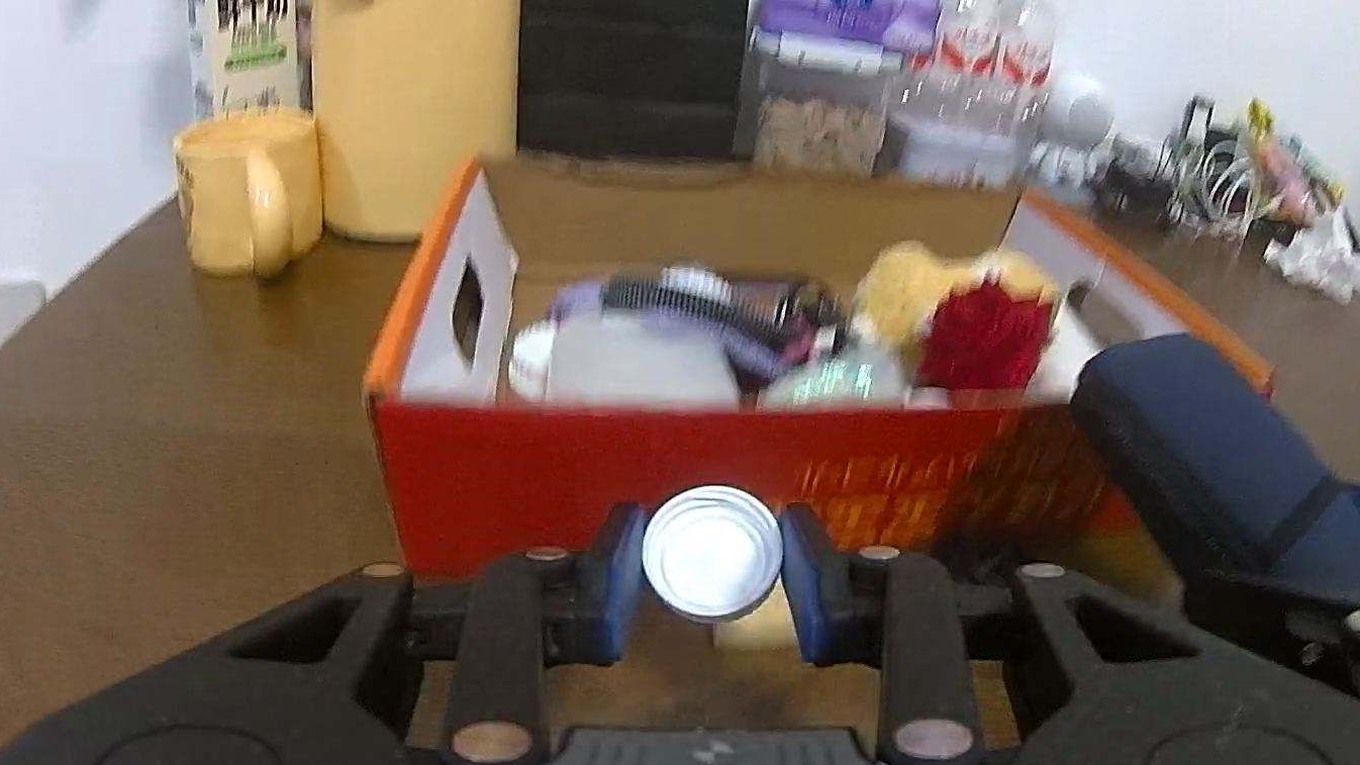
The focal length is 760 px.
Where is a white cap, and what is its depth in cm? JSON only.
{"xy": [713, 566], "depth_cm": 13.3}
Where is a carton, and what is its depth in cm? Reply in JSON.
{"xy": [244, 10], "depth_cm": 42.5}
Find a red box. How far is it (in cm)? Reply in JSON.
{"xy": [620, 480], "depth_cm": 20.4}
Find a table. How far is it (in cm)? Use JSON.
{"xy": [166, 470], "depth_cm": 23.8}
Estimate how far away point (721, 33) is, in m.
0.546
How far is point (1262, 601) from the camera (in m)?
0.132
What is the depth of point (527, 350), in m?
0.315
